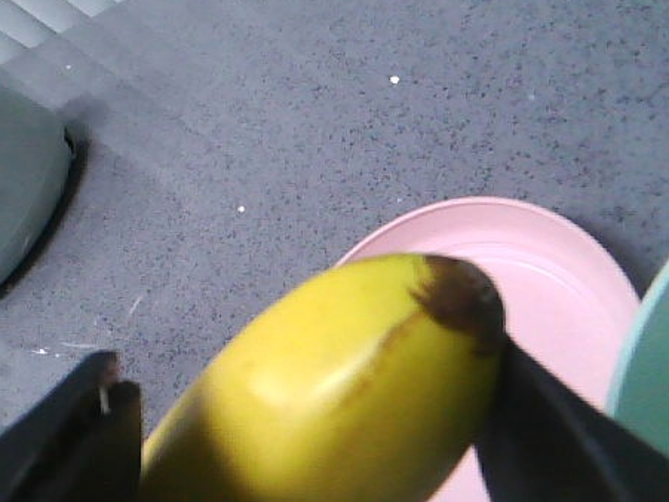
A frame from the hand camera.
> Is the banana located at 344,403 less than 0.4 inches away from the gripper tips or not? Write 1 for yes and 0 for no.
0
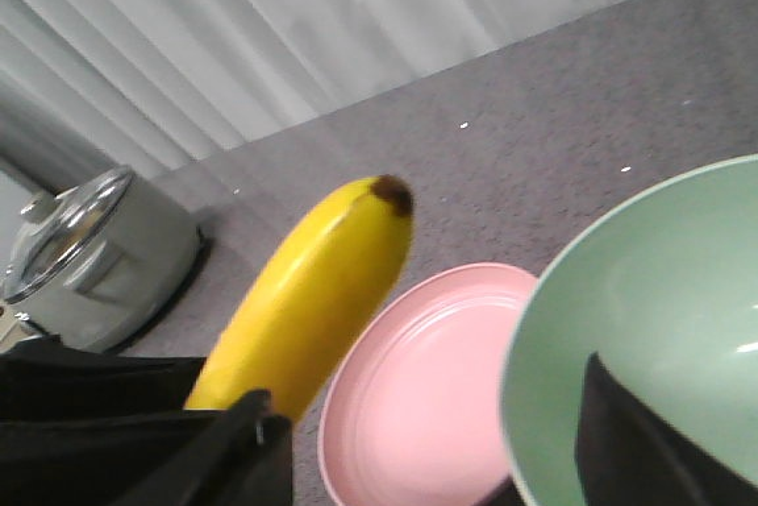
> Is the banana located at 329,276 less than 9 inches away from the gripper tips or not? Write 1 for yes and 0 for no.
1
